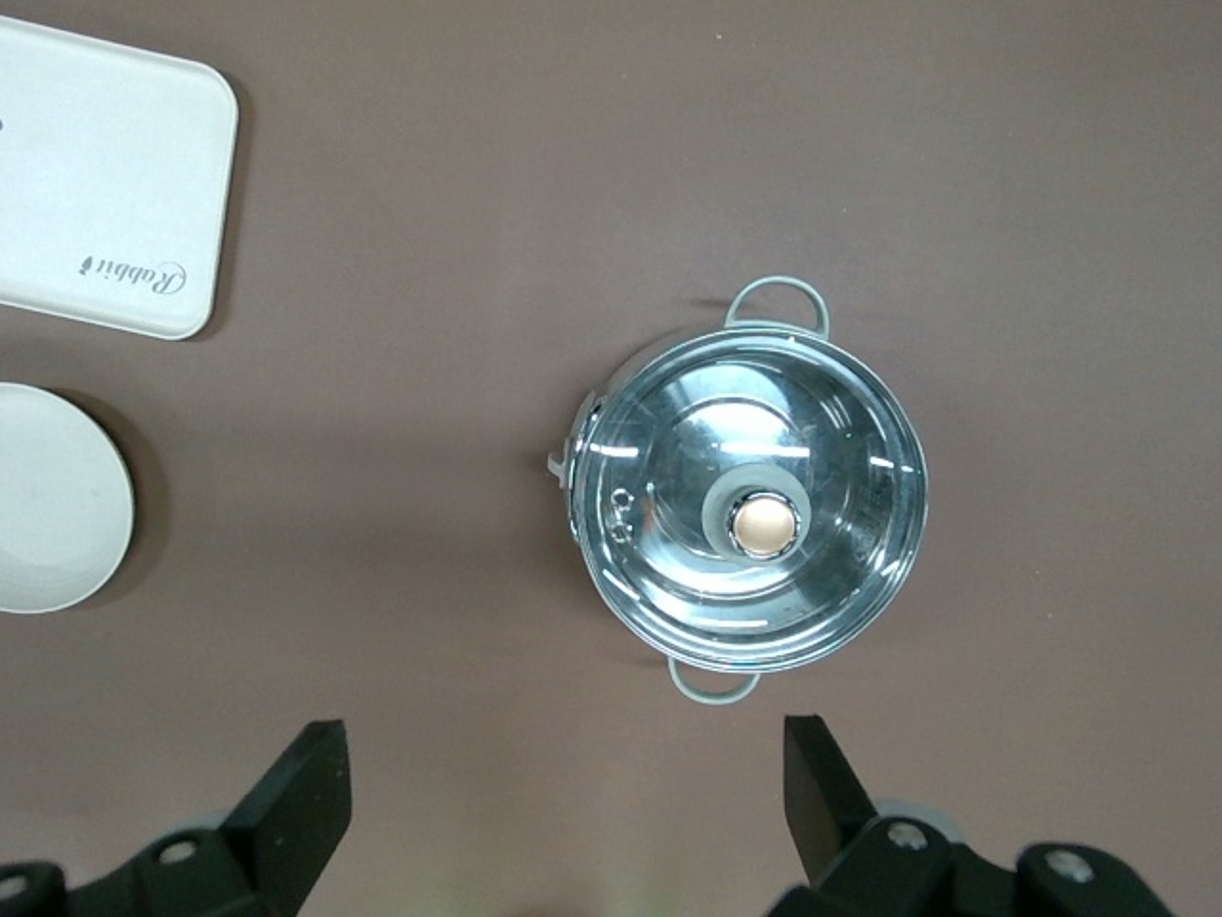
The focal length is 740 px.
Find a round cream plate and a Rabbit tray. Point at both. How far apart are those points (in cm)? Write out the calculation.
Round cream plate: at (58, 497), depth ≈ 63.4 cm
Rabbit tray: at (105, 182), depth ≈ 59.0 cm
Gap across the image ≈ 26.6 cm
Depth gap = 63.4 - 59.0 = 4.4 cm
Straight-line distance = √(gap across the image² + depth gap²) = √(26.6² + 4.4²) = 27.0 cm
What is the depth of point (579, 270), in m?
0.604
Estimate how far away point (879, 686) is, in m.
0.659
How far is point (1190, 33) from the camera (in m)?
0.569
